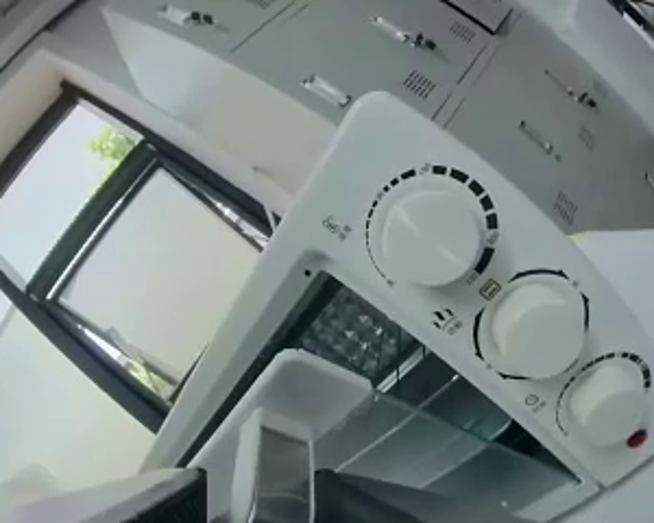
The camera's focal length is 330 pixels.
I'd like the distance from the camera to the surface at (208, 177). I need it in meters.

~1.322 m

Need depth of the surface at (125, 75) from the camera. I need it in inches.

~43.5 in

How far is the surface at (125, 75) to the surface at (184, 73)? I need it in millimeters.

~572 mm

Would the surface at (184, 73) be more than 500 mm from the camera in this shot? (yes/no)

yes

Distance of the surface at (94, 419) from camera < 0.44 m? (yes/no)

no

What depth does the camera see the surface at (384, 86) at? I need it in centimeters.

~72.5 cm

